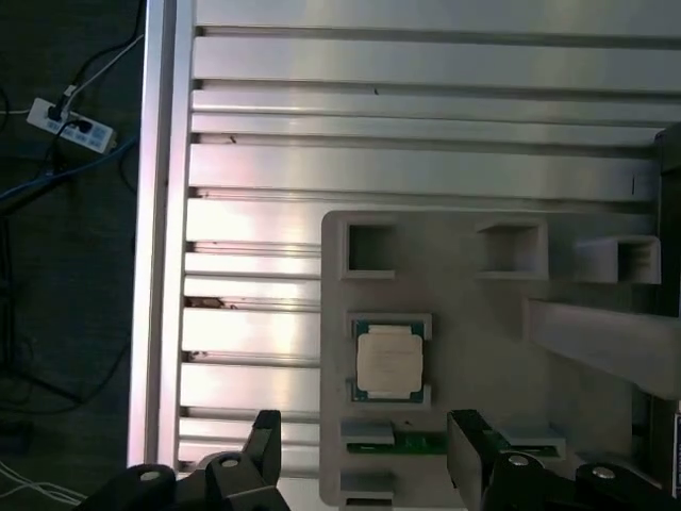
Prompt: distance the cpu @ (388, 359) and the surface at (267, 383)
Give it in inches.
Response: 3.5 in

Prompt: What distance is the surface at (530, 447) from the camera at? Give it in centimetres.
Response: 27.2 cm

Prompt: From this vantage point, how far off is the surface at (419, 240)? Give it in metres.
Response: 0.294 m

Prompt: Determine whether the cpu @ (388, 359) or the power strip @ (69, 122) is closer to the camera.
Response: the cpu

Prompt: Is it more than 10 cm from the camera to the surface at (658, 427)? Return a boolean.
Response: true

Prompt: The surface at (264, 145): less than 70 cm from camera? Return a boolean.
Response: true

